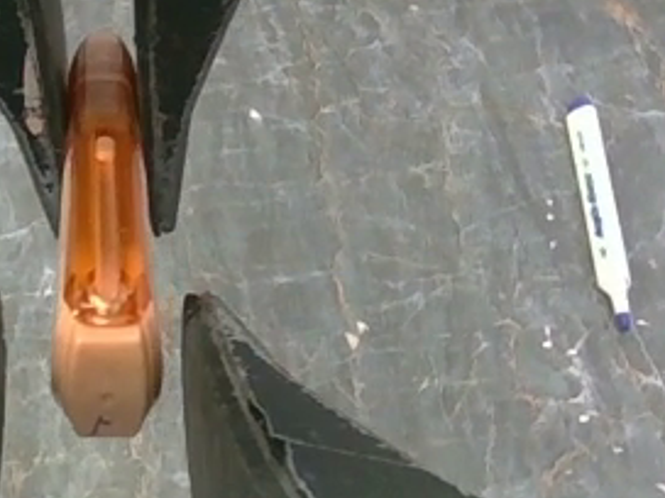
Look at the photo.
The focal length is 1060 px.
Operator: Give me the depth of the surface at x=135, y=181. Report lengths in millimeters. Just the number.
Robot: 154
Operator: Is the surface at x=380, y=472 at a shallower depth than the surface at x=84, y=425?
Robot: yes
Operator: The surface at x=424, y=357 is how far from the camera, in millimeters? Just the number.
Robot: 428
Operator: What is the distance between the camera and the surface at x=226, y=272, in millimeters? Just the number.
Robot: 423
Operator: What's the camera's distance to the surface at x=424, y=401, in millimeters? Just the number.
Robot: 419
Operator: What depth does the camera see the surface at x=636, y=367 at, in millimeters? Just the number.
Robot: 452
